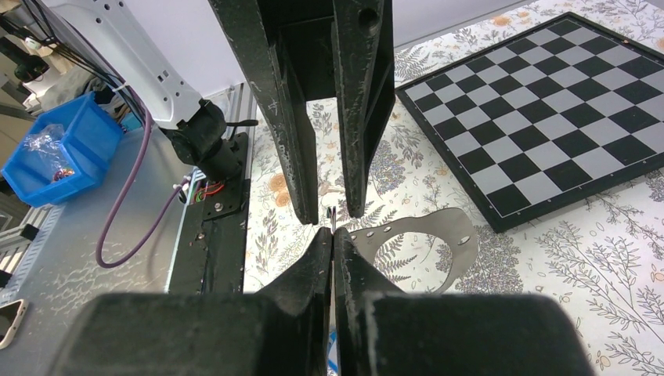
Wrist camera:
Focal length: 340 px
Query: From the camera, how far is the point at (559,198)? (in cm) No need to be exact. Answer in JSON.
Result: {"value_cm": 37}
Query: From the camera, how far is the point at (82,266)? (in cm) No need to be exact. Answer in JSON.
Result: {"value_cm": 59}
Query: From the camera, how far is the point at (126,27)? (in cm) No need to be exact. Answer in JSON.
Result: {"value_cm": 40}
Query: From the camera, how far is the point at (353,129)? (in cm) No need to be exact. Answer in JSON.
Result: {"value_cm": 14}
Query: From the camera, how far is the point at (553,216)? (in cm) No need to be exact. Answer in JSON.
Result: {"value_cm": 38}
